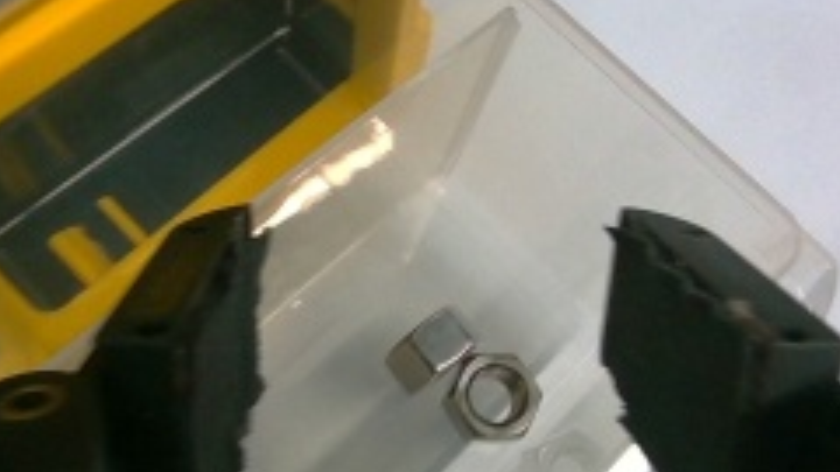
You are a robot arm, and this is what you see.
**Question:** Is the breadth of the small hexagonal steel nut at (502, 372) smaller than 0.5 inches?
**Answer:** no

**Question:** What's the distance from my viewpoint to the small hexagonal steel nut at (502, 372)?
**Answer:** 7.6 inches

